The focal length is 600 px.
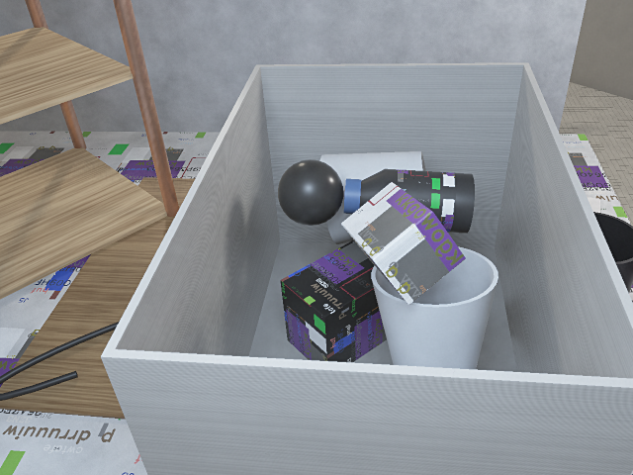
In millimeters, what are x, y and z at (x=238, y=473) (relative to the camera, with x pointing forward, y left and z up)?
(339, 44, -134)

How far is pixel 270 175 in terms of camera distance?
64.9 centimetres

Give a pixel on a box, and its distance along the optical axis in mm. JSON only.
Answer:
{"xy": [404, 241], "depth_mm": 380}

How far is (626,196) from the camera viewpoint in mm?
2221

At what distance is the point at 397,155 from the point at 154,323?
293mm

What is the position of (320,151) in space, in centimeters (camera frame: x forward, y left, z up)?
(63.5, -0.5, 9.1)

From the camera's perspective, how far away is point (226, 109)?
113.6 centimetres

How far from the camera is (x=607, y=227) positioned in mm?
597

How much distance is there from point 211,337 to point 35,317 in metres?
0.294

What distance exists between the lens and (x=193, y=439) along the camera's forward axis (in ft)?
1.064

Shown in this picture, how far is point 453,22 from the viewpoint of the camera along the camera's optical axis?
99.1 centimetres

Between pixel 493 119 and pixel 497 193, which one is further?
pixel 497 193

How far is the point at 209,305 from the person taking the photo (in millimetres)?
444

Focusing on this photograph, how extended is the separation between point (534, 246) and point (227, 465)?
301 mm

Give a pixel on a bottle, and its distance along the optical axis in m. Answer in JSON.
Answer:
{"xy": [423, 187], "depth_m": 0.486}

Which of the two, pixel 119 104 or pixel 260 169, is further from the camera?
pixel 119 104

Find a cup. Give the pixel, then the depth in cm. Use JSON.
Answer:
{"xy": [440, 325], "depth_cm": 40.8}

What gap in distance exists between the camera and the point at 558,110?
41.77 inches

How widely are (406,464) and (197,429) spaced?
11.3 cm
